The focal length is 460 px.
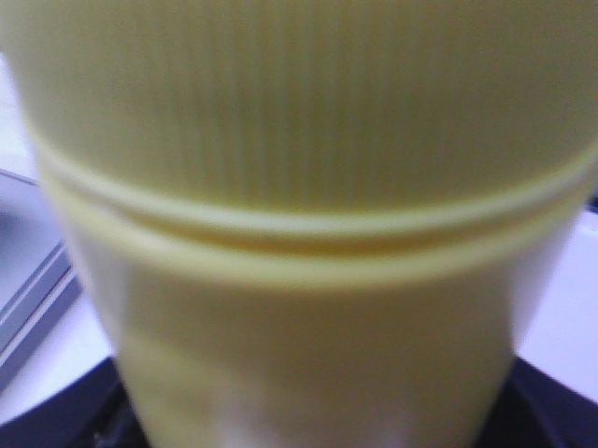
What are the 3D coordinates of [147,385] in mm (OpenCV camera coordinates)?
(-23, 27, 72)

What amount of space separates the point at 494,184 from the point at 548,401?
0.034m

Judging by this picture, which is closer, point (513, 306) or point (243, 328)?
point (243, 328)

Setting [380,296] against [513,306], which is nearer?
[380,296]

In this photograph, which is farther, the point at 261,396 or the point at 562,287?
the point at 562,287

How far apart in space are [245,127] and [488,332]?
0.051 metres

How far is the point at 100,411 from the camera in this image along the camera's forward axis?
6.6cm

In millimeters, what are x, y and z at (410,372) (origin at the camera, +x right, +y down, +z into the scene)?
(17, 24, 70)

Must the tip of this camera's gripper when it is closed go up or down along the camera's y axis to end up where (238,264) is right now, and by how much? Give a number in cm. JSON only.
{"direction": "up", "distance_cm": 2.4}

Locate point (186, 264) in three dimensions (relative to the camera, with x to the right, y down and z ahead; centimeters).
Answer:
(-1.8, 0.8, 7.4)

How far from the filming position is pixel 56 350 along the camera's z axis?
0.870 ft

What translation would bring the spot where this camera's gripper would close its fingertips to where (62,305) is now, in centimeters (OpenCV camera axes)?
(-14.0, 2.2, 15.4)

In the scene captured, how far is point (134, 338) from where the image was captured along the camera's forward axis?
71 millimetres

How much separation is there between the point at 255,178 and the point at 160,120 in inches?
0.69

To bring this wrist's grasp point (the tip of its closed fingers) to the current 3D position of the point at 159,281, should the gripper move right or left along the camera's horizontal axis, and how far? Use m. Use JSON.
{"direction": "left", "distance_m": 0.025}

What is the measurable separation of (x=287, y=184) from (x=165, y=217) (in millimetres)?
25

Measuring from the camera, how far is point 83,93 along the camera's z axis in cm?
5.9

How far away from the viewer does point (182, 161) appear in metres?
0.075

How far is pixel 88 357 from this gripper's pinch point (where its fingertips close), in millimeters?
198

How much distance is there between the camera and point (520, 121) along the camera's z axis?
6.9 cm

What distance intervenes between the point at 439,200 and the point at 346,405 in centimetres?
3.8

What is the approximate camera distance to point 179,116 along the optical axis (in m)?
0.066

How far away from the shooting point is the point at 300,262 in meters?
0.071

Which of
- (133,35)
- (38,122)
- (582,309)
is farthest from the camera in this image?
(582,309)

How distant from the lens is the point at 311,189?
2.85 inches

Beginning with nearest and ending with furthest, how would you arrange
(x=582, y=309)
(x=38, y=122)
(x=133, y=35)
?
(x=133, y=35) < (x=38, y=122) < (x=582, y=309)
